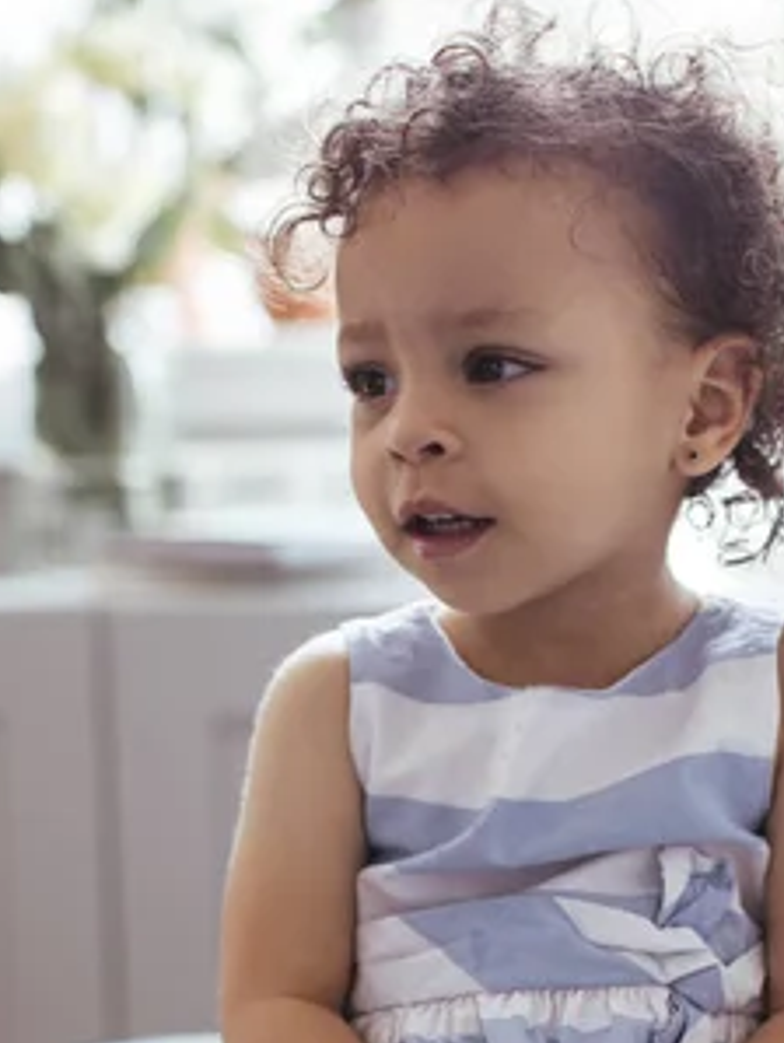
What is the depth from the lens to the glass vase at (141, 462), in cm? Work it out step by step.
Opposite edges: (112, 311), (120, 559)
Physical size parallel to the image plane ≈ 21.1 cm
Size in the image = sqrt((120 - 112)^2 + (559 - 311)^2) = 248 px
Focal length ≈ 2820 px
Depth = focal length * physical size / size in the image = 2820 * 21.1 / 248 = 239.9 cm
